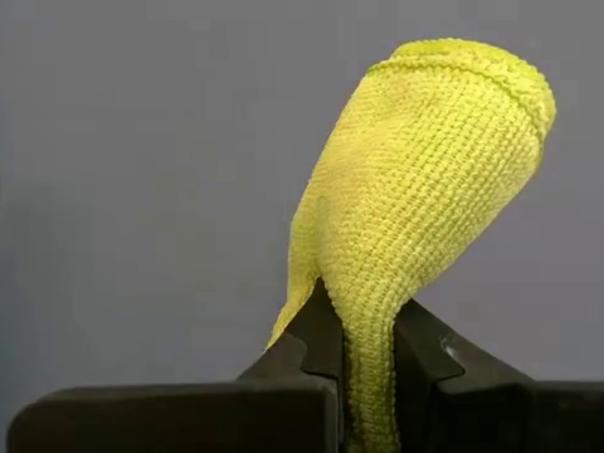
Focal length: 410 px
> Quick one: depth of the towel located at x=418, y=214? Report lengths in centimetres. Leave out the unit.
8.1
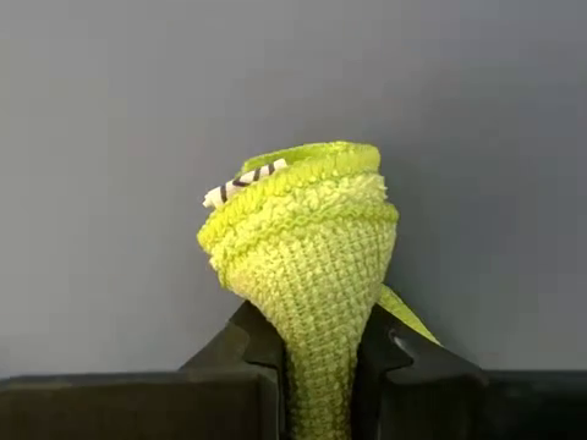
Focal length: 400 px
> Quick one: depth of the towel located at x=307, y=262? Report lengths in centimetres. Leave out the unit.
7.5
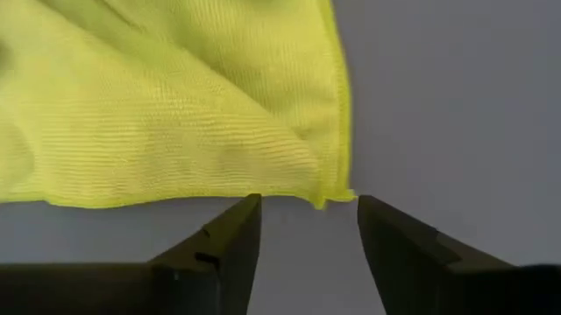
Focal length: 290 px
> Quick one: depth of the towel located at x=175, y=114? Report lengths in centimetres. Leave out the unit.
10.4
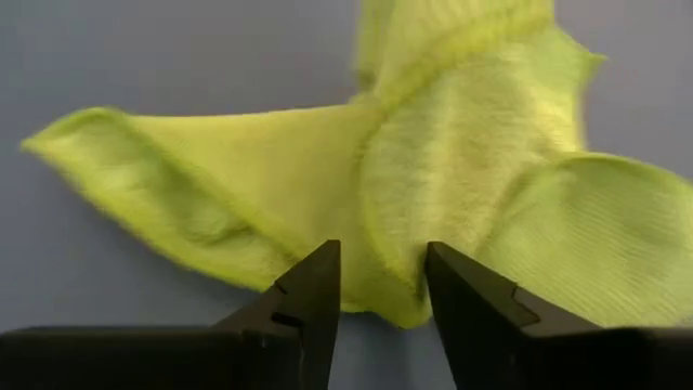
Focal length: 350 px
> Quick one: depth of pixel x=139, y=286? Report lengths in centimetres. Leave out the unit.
13.3
